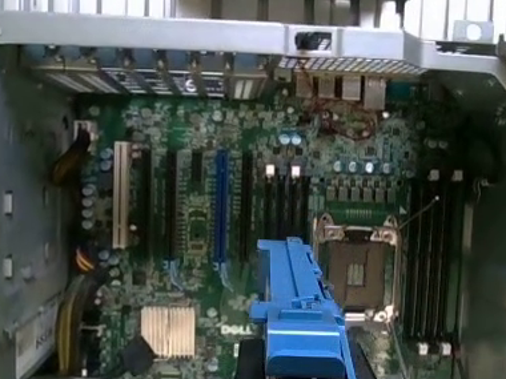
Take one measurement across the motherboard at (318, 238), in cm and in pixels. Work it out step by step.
Physical span: about 31.8 cm
Opposite edges: (79, 240), (456, 238)
Span in pixels = sqrt((456 - 79)^2 + (240 - 238)^2) = 377 px
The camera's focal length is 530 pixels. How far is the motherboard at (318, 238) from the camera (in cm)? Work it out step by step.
Depth = focal length * physical span / span in pixels = 530 * 31.8 / 377 = 44.7 cm
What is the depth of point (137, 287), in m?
0.44
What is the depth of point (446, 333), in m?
0.46
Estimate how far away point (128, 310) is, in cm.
44.0
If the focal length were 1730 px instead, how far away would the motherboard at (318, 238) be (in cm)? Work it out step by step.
Depth = focal length * physical span / span in pixels = 1730 * 31.8 / 377 = 145.9 cm
